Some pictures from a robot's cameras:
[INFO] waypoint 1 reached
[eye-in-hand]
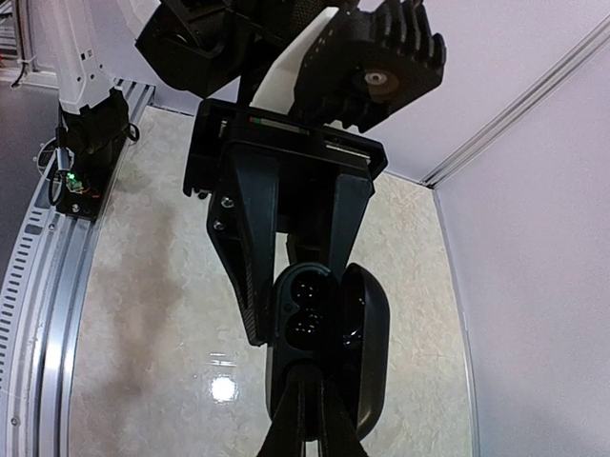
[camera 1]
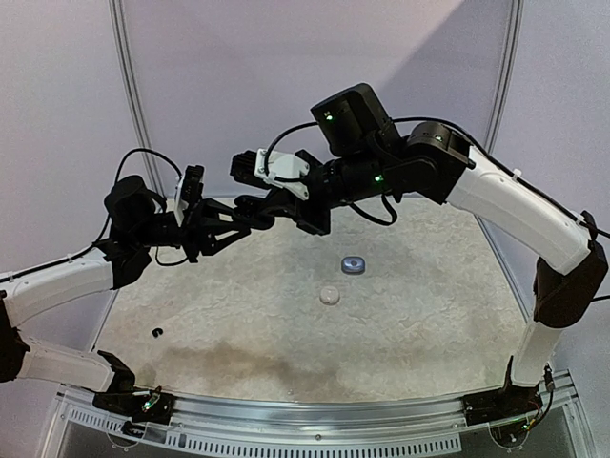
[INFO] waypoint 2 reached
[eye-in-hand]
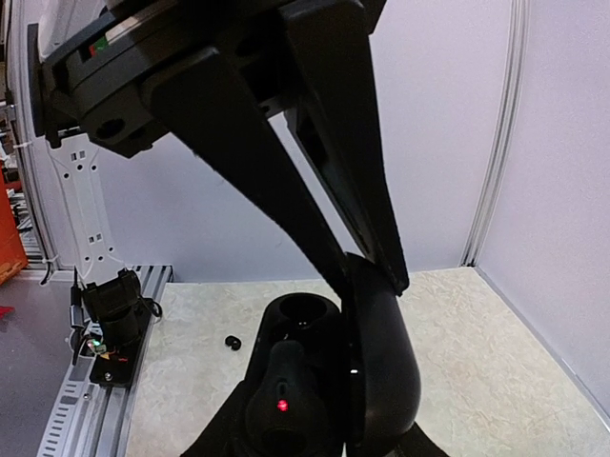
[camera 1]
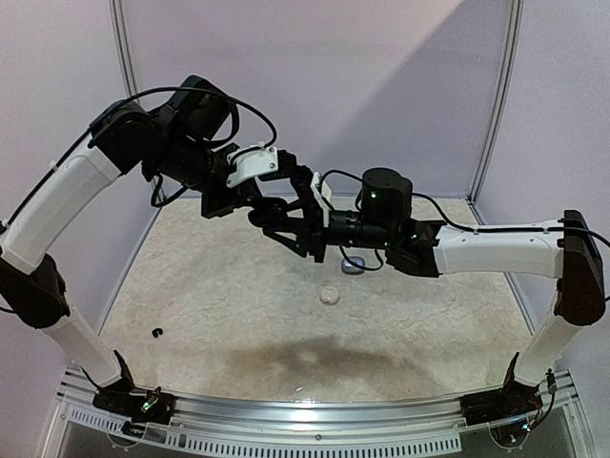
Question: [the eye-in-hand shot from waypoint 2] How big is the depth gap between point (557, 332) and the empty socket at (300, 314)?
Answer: 38.7 cm.

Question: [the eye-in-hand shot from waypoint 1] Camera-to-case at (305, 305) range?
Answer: 11.5 cm.

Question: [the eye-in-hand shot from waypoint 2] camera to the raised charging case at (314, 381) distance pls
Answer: 7.2 cm.

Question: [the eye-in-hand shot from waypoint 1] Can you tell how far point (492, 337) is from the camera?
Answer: 59.0 cm.

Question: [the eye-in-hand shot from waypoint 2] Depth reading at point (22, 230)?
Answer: 72.3 cm.

